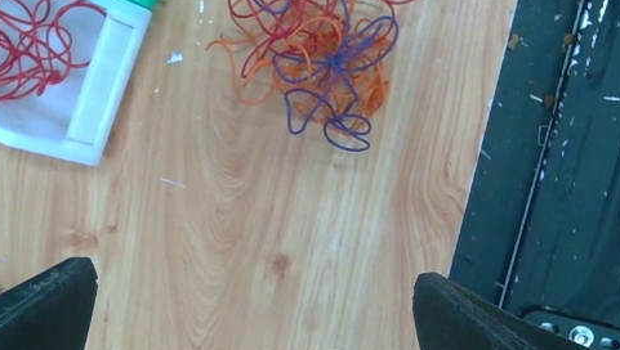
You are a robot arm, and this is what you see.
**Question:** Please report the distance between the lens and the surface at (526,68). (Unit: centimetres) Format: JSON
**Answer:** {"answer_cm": 37.9}

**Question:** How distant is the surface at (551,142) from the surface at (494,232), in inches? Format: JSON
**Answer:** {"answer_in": 2.7}

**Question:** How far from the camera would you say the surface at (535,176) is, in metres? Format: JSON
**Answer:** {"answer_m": 0.378}

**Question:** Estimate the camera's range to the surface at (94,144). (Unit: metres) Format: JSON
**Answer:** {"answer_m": 0.396}

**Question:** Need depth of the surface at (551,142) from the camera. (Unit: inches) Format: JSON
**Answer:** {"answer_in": 14.6}

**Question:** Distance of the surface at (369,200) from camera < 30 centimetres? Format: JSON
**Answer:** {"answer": false}

